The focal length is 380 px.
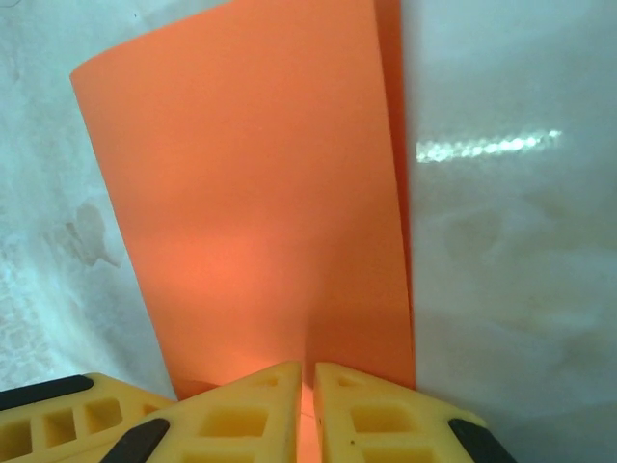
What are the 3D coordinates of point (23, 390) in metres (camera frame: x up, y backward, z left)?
(-0.050, -0.122, 0.093)

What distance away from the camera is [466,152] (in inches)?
2.37

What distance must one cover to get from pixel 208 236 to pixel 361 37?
0.209ft

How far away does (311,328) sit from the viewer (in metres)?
0.089

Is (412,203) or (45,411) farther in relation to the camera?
(45,411)

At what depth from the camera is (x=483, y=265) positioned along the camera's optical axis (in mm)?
63

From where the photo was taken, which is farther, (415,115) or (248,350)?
(248,350)

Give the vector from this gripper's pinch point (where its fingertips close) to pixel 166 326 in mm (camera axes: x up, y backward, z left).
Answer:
(3, -41, 51)

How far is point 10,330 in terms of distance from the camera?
0.301m

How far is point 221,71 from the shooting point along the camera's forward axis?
0.084 metres

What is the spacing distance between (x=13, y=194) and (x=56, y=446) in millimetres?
156

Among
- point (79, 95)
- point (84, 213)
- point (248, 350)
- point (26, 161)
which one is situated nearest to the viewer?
point (248, 350)

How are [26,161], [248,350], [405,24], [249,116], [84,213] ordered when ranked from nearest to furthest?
[405,24] → [249,116] → [248,350] → [84,213] → [26,161]

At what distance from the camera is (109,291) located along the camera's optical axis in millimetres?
159

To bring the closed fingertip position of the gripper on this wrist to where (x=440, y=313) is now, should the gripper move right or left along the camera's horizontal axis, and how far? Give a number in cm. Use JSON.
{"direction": "right", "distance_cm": 2.4}

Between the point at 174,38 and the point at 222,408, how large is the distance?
84 millimetres

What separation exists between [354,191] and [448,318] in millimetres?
29

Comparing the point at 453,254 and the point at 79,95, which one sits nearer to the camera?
the point at 453,254

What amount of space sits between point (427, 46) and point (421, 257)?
0.035m

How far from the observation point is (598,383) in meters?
0.057

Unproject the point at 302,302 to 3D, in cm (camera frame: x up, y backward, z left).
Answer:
(-1.6, -8.9, 0.2)

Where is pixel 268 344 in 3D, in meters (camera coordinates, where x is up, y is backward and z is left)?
(-0.029, -0.101, 0.011)

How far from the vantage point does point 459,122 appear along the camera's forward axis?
0.060m

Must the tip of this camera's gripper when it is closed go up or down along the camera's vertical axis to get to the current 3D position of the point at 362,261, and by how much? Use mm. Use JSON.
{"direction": "up", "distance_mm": 30}

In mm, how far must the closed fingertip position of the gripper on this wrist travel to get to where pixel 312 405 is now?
9

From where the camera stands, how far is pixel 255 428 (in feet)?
0.234
